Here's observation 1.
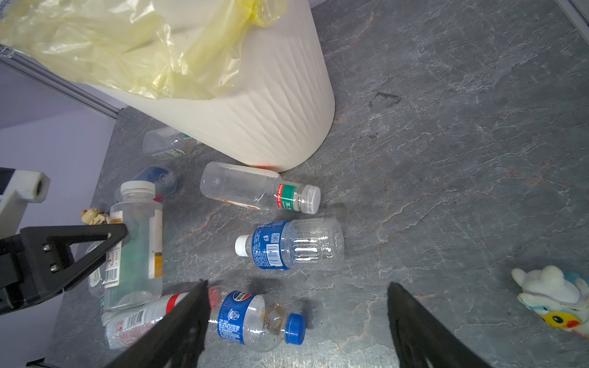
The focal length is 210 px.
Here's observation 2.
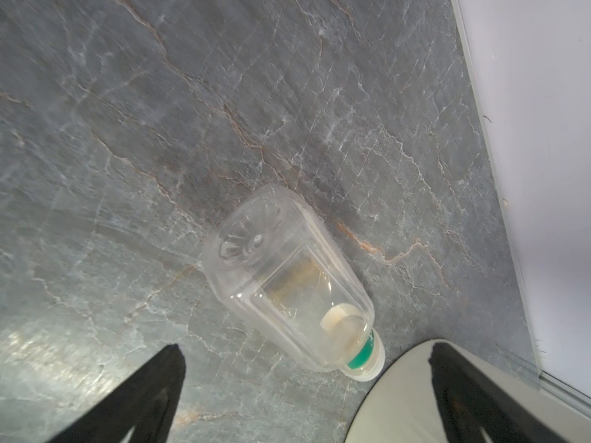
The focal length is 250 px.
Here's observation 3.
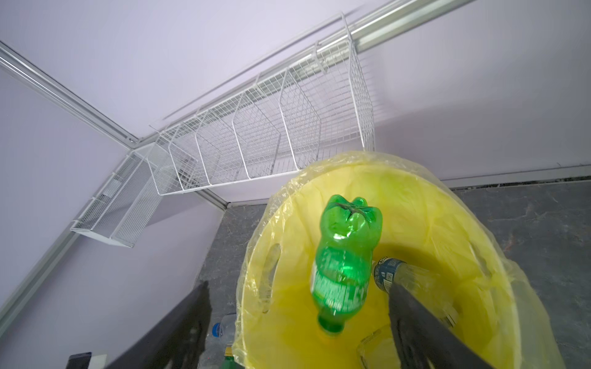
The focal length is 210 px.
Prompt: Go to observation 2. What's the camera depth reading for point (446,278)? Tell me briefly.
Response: 28.7 cm or so.

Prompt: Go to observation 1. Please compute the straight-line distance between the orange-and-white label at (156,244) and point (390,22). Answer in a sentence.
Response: That's roughly 51.8 cm.

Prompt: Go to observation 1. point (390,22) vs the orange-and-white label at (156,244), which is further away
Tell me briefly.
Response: Probably point (390,22).

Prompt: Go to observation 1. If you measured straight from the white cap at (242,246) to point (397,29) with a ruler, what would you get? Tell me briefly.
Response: About 44.0 cm.

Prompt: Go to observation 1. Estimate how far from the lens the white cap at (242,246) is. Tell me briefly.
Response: Around 31.4 cm.

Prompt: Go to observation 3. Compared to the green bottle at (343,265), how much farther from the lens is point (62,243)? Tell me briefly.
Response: by 33.7 cm

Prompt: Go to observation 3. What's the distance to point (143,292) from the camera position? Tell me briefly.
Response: 67.1 cm or so.

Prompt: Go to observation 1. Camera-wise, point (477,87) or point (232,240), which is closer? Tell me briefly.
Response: Looks like point (477,87).

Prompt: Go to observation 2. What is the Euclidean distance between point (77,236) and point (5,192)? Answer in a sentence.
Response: They're about 3.1 cm apart.

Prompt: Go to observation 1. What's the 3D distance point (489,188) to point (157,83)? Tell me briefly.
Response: 35.8 cm

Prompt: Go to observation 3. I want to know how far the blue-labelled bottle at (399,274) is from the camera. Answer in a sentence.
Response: It's roughly 35.2 cm from the lens.

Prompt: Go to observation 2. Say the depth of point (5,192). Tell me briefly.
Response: Roughly 11.4 cm from the viewpoint.

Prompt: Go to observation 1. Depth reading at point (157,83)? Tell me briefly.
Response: Maybe 15.1 cm.

